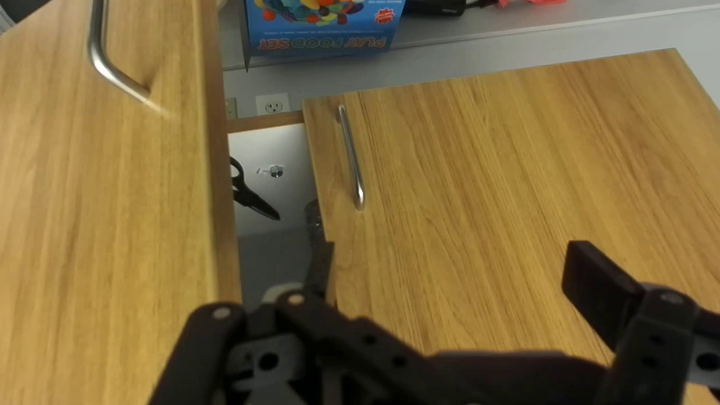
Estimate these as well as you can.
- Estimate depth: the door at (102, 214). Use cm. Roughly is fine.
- ~21 cm.
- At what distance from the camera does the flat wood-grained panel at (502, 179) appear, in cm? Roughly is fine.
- ~41 cm.
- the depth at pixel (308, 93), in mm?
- ~892 mm.
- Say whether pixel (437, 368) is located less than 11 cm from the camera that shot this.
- Yes.
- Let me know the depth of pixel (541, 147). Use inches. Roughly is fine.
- ~17 in.
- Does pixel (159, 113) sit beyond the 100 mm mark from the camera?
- Yes.
